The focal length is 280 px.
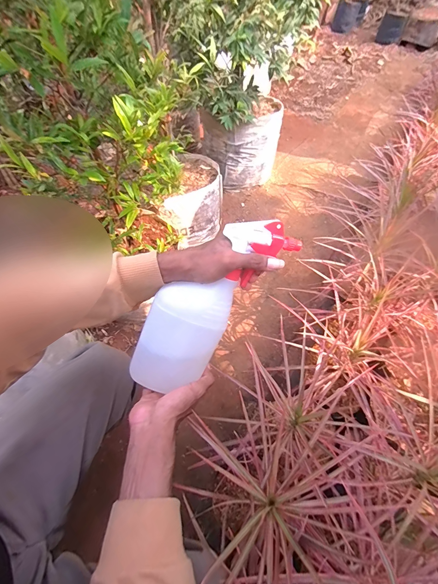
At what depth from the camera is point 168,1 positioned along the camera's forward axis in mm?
701

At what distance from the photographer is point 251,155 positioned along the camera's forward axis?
4.131 feet

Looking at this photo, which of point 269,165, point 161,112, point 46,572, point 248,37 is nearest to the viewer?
point 46,572

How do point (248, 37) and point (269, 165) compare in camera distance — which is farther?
point (269, 165)

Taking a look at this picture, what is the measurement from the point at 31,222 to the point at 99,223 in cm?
14.6

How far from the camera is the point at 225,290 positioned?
0.346 metres

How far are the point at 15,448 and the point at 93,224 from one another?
500 millimetres

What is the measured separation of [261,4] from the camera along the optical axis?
2.765 feet

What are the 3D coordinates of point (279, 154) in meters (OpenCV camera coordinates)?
(0.352, -0.805, 1.632)

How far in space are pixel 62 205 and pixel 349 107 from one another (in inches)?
95.27

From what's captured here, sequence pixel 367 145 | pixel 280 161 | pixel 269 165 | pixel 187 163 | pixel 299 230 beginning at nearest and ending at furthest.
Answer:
1. pixel 187 163
2. pixel 299 230
3. pixel 269 165
4. pixel 280 161
5. pixel 367 145

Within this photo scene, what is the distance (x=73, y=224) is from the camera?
688 mm

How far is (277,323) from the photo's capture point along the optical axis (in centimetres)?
92.9

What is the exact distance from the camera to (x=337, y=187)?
1.487 meters

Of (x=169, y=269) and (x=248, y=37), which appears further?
(x=248, y=37)

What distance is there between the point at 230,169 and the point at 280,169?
41.7 cm

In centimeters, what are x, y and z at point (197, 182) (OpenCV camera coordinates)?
(-8.2, -40.9, 104.5)

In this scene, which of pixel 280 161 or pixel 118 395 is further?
pixel 280 161

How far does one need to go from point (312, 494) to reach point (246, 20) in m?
1.230

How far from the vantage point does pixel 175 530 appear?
285mm

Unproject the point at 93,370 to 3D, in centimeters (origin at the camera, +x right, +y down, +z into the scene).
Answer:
(-22.5, 14.1, 50.1)

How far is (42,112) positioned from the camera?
58.1cm

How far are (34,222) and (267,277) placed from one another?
724 mm
